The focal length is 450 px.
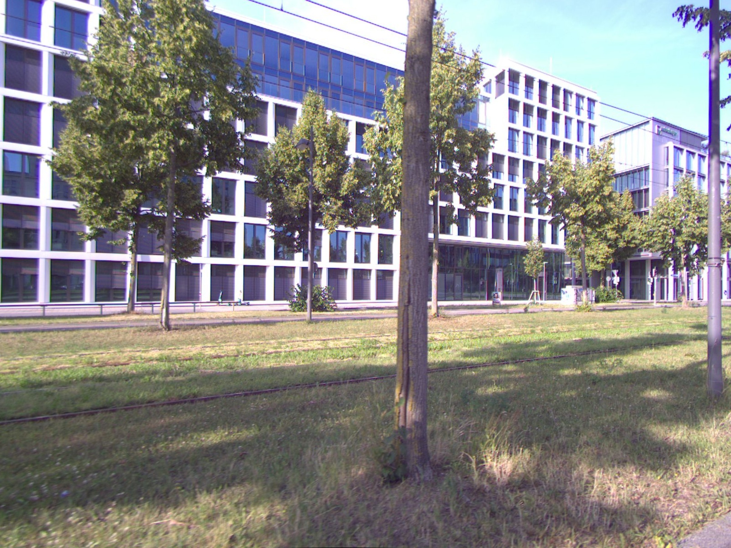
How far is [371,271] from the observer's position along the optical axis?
44.2 metres

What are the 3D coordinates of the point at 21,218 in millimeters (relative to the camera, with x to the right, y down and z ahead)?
(-23109, -3560, 29239)

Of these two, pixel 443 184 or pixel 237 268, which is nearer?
pixel 443 184

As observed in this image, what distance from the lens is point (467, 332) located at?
41.4 ft

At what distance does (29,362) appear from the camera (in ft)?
23.2

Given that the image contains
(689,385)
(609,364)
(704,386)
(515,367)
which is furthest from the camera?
(609,364)

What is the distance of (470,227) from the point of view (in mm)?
51542

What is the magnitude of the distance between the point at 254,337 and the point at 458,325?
271 inches

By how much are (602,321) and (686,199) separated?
17750mm

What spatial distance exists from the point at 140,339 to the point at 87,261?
25.4 metres

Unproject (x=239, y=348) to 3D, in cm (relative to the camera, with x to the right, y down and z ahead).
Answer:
(-262, 148, 921)

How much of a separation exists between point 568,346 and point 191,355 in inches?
307

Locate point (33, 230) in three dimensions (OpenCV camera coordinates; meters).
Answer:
(-22.63, -2.87, 29.69)

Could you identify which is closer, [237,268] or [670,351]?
[670,351]

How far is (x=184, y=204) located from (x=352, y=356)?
17870 millimetres

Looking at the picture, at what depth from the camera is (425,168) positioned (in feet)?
10.2

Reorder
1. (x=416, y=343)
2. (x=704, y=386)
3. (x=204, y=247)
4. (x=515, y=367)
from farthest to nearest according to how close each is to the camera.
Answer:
1. (x=204, y=247)
2. (x=515, y=367)
3. (x=704, y=386)
4. (x=416, y=343)

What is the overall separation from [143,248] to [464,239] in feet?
111

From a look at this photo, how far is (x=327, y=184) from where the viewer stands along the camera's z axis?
82.7 ft

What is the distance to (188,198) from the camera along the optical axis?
2148 centimetres

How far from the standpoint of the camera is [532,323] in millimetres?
15545

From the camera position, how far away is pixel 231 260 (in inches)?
1443

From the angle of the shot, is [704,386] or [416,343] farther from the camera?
[704,386]
